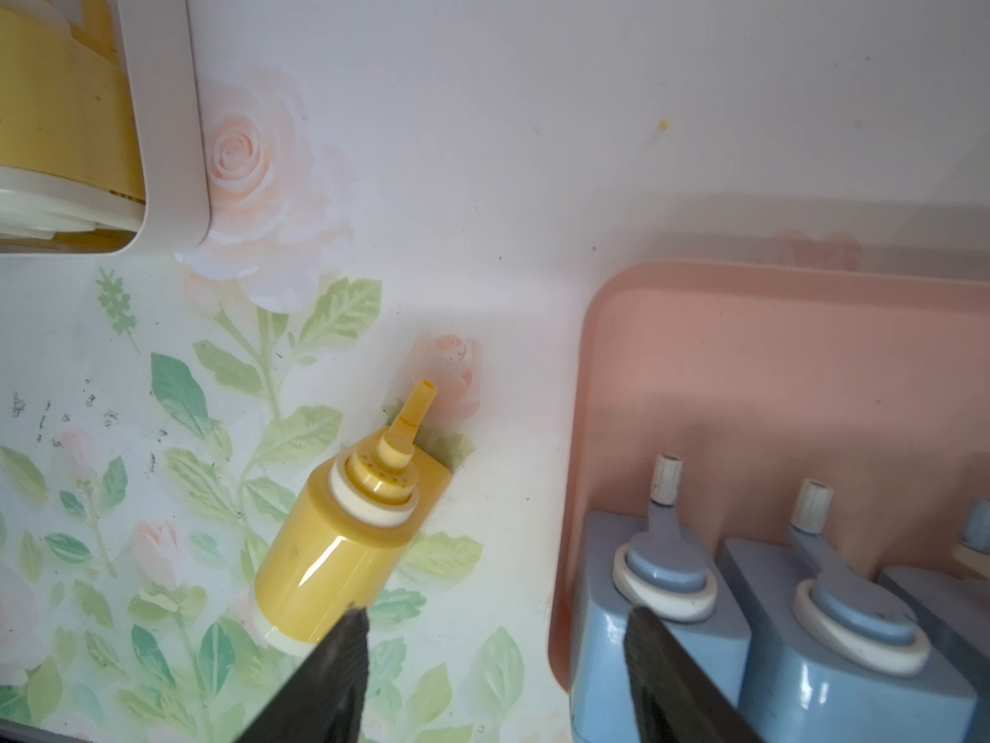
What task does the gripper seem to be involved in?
Sorting objects by color into containers
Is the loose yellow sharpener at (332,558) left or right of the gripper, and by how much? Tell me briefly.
Looks like 59 mm left.
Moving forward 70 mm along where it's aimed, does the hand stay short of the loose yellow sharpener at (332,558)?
no
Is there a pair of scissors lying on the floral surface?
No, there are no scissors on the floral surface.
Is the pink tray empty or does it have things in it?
It has things in it
